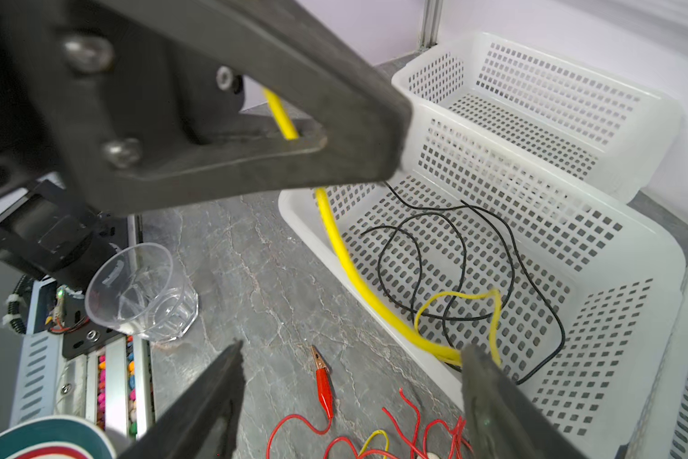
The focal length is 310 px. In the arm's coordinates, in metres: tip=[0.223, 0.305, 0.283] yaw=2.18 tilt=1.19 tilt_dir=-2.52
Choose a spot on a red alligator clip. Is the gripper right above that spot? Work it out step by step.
Red alligator clip: pixel (322, 371)
Spot straight below the gripper: (357, 440)
Gap right in the image: about -0.036 m
Gap up in the image: about 0.055 m
Image right, in the arm's axes = (cos(yaw), sin(yaw)) = (cos(2.18), sin(2.18)) = (-0.572, 0.820)
Image up, in the arm's axes = (-sin(yaw), cos(yaw)) = (-0.820, -0.572)
Move = gap right * image right + gap up * image up = -0.036 * (-0.572, 0.820) + 0.055 * (-0.820, -0.572) = (-0.025, -0.061) m
Goal = tip + move = (0.223, 0.305) + (-0.025, -0.061) = (0.198, 0.244) m
Distance to move = sqrt((-0.025)^2 + (-0.061)^2) = 0.066 m
Lined up (within 0.02 m)? 0.066 >= 0.02, so no
